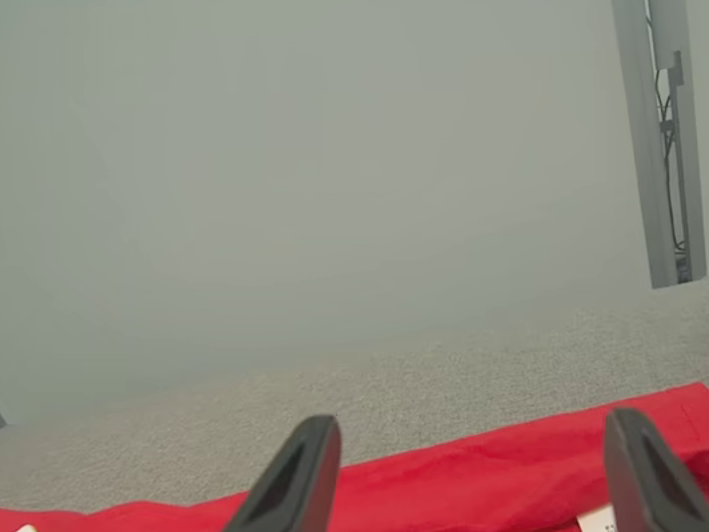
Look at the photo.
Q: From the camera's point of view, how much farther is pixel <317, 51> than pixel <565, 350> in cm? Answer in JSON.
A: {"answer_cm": 35.3}
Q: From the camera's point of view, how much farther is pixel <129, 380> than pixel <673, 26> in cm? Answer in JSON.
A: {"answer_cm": 26.6}
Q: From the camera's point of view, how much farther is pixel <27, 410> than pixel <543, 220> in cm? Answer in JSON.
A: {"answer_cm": 23.7}
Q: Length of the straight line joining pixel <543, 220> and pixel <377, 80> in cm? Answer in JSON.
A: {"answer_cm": 24.2}
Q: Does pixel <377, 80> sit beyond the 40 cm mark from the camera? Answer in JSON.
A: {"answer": true}
